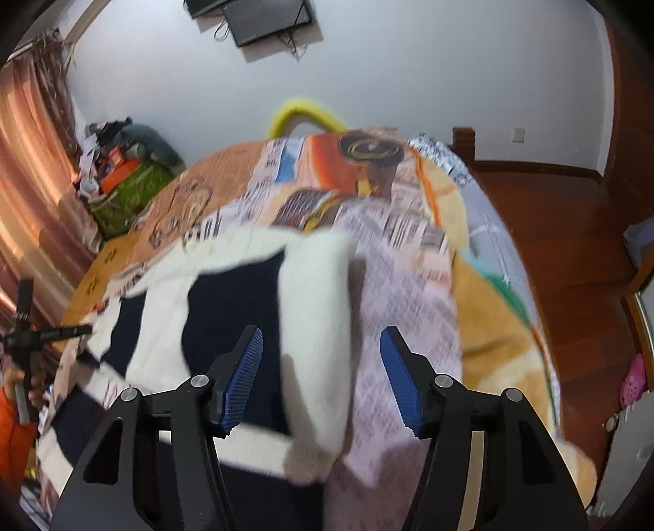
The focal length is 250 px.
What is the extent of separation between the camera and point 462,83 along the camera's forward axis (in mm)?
859

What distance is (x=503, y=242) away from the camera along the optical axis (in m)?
0.283

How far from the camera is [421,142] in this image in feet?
1.582

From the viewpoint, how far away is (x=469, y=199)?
35.1 centimetres

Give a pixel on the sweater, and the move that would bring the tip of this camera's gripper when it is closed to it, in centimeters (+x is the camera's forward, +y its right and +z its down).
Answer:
(228, 311), offset (5.4, -7.1, -0.6)

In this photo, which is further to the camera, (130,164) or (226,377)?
(130,164)

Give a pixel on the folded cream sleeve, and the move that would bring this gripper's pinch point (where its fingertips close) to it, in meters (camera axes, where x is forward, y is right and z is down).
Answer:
[314,302], offset (0.024, -0.004, -0.018)

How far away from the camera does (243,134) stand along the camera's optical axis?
1273 mm

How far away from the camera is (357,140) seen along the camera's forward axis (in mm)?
504

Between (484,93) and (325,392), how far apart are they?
150.7 cm

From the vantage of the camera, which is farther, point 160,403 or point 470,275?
point 470,275

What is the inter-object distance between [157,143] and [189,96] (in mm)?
371

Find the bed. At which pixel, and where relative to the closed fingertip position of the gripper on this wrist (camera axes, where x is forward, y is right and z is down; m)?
(408, 285), offset (0.039, 0.061, -0.027)

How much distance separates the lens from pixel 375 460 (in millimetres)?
124

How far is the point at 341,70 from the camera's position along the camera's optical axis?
945 mm

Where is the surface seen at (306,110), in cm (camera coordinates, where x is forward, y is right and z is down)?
(111.5, -6.7, -82.8)

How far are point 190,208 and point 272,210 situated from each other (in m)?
0.361

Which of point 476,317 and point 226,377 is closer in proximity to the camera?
point 226,377

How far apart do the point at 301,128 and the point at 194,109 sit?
2.229 feet

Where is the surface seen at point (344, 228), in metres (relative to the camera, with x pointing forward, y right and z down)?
(0.235, 0.023, -0.041)
